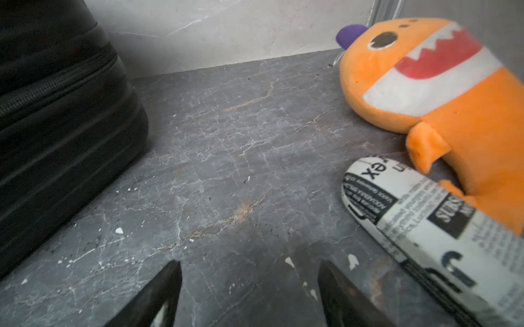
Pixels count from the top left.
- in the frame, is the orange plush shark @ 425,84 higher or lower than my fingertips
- higher
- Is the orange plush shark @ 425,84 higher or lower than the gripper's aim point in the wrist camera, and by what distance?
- 7.4cm up
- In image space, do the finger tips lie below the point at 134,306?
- no
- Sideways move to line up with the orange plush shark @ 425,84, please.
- 14.5cm to the right
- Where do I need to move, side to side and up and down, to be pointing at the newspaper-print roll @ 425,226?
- 10.6cm to the right, 0.4cm up
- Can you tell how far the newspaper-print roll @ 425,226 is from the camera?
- 11.4cm
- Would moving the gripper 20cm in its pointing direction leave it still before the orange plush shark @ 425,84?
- no
